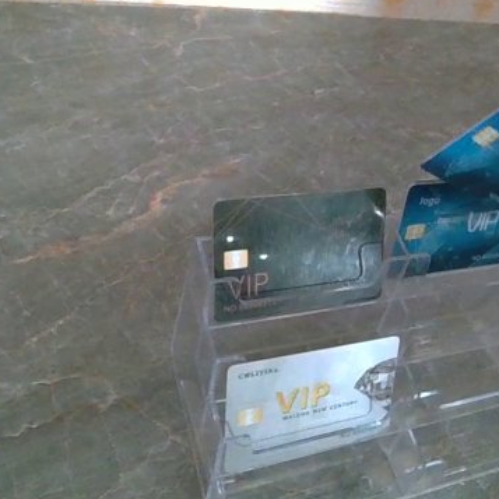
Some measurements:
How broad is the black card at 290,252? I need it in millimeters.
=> Looks like 54 mm.
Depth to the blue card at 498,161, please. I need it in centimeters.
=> It's about 23.3 cm away.
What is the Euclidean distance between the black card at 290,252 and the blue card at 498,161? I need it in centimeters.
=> They're about 9.7 cm apart.
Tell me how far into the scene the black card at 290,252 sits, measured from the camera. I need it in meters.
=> Looks like 0.248 m.
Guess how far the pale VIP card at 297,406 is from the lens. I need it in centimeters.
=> About 24.6 cm.
